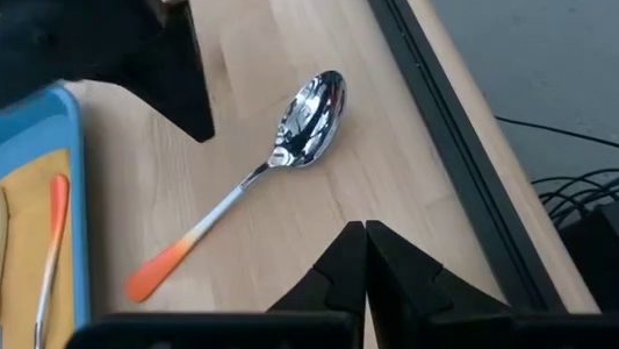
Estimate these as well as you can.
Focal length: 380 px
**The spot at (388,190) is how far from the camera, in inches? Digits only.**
8.1

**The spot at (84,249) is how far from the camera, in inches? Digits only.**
10.3

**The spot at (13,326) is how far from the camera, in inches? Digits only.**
11.2

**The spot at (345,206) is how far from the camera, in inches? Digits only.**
8.4

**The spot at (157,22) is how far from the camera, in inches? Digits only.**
4.5

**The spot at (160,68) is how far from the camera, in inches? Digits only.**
7.3

